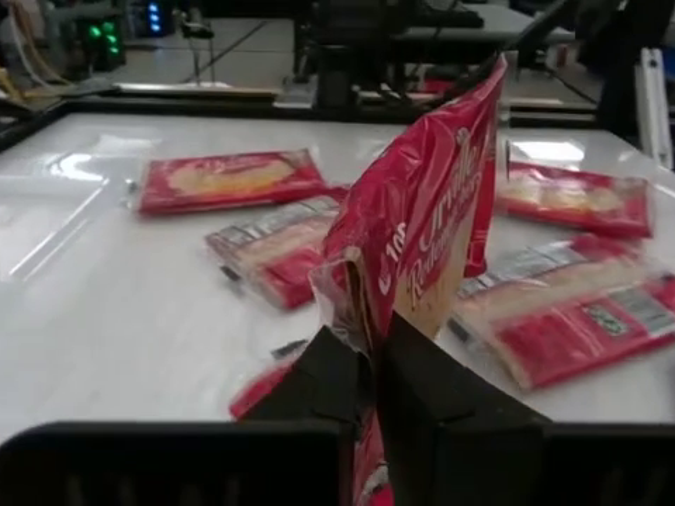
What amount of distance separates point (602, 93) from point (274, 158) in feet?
1.436

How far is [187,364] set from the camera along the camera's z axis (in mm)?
242

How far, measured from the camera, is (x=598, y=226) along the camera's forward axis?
368 mm

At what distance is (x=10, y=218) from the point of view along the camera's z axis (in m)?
0.366

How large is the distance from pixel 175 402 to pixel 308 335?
0.267 ft

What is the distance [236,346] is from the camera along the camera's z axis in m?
0.255

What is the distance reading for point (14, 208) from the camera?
38.0cm

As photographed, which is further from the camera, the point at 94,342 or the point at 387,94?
the point at 387,94

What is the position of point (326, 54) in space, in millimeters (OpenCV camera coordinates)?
(-14, -253, 580)

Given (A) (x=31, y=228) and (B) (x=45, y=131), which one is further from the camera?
(B) (x=45, y=131)

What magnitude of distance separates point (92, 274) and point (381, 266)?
27.5cm

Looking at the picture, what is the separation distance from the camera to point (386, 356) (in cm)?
8.2

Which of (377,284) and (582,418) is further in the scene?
(582,418)

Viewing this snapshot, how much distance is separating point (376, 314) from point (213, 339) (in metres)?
0.190

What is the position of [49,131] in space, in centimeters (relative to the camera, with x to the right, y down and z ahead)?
(-35.6, -15.1, 54.7)

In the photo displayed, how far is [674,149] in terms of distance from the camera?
60.7 cm

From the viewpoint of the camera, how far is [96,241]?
1.123 feet
